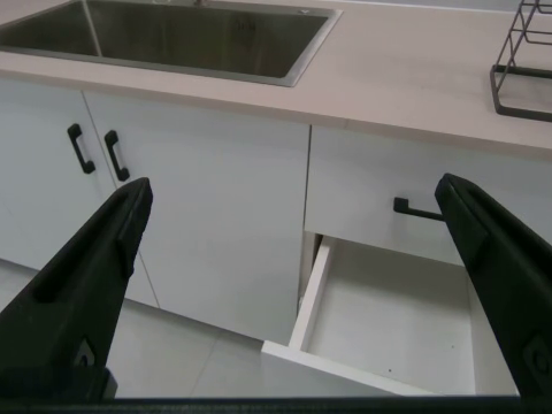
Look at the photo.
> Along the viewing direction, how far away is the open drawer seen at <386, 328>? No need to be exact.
0.70 m.
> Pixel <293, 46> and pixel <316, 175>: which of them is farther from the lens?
Pixel <293, 46>.
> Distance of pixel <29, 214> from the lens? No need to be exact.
0.86 m.
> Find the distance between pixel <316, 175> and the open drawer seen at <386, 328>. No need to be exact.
0.34 m.
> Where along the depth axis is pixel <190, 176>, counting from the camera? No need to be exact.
0.64 m.
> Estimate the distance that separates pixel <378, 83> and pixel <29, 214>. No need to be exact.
0.81 m.
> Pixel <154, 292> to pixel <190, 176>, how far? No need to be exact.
0.41 m.
